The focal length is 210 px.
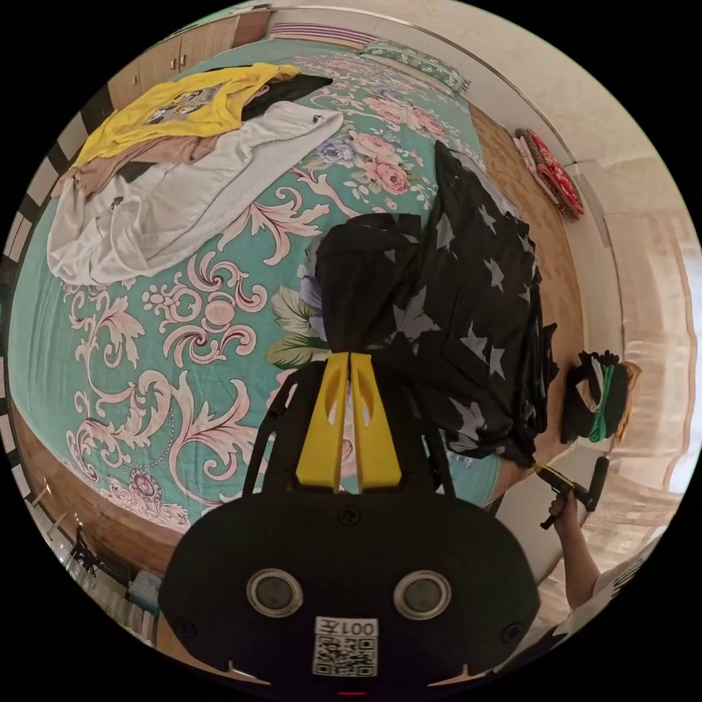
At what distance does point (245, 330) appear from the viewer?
0.663 ft

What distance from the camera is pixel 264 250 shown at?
0.207 m

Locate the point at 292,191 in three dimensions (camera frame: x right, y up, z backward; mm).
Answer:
(-81, 217, -215)

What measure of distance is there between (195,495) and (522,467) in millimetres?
647

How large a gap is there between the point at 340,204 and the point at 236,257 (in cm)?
15.4

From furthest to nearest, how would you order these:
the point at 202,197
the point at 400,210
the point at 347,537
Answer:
the point at 400,210 → the point at 202,197 → the point at 347,537

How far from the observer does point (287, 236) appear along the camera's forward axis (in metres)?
0.215

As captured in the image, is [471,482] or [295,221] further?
[471,482]

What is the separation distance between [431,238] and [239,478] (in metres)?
0.426

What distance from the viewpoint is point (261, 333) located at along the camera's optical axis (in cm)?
20.8

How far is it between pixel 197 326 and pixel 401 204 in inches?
13.18

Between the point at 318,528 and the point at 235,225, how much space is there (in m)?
0.282

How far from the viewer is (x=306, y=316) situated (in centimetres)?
22.4

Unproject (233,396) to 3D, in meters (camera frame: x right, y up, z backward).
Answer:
(-0.127, -0.043, -0.195)

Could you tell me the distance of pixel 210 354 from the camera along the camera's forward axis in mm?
189

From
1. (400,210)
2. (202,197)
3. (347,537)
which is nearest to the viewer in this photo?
(347,537)

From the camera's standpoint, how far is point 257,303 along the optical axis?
206 mm

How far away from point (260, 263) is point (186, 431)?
20.4cm

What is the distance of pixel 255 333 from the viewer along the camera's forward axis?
206mm

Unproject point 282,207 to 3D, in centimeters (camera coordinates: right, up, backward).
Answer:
(-8.9, 18.8, -21.1)

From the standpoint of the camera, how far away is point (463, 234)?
1.027 feet

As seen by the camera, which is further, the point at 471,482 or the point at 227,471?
the point at 471,482
